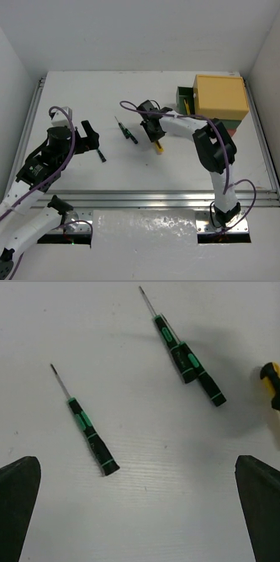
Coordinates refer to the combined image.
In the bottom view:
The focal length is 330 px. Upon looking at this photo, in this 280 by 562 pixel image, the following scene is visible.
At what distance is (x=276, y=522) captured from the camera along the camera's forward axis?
0.10 meters

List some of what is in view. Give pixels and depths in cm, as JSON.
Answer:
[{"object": "screwdriver", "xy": [86, 434], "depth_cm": 36.9}]

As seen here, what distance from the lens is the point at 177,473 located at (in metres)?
0.40

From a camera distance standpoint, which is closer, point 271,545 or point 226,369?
point 271,545

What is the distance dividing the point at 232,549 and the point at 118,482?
0.17m

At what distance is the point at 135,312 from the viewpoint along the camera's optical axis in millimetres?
429

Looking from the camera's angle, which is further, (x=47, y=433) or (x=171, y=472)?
(x=171, y=472)

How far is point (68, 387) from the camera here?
38.3 centimetres

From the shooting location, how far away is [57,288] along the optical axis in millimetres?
406

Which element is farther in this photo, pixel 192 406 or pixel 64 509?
pixel 192 406

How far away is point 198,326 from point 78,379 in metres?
0.18

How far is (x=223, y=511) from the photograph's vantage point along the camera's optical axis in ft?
1.33

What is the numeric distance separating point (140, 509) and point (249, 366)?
251 millimetres

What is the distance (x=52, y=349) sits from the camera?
15.27 inches

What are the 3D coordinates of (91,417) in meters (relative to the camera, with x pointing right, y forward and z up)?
(-0.056, 0.383, 0.005)

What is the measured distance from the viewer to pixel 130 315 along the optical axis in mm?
426

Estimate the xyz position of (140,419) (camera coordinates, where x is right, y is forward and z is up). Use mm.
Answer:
(0, 399, 3)

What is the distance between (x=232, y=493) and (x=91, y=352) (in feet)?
0.81
